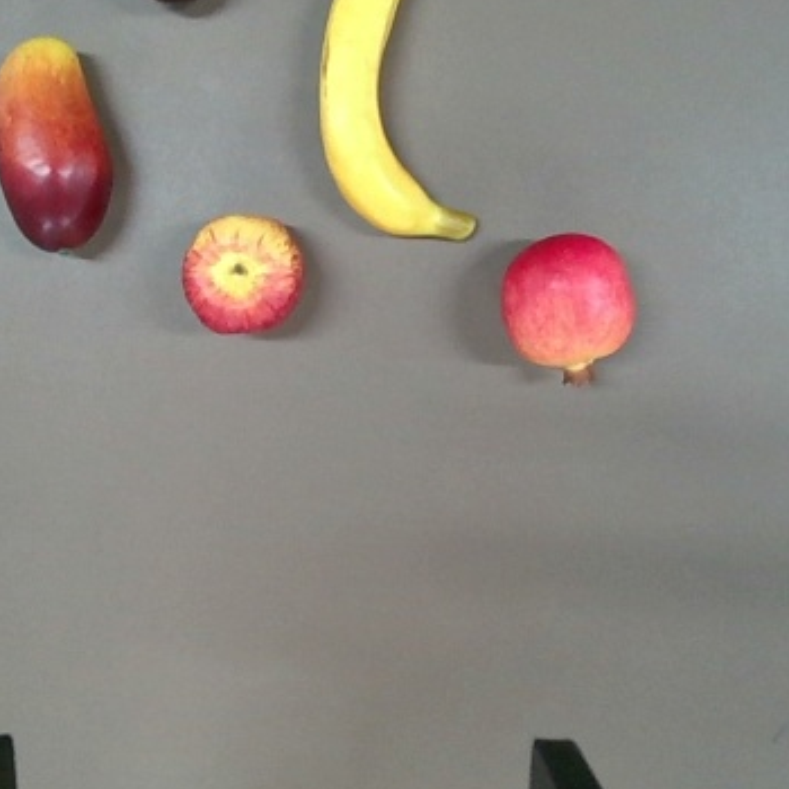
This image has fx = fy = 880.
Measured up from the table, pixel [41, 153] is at 53 mm.
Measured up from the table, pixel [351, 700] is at 0 mm.
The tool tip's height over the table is 418 mm.
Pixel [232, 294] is 64 mm above the table.
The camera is 566 mm above the table.
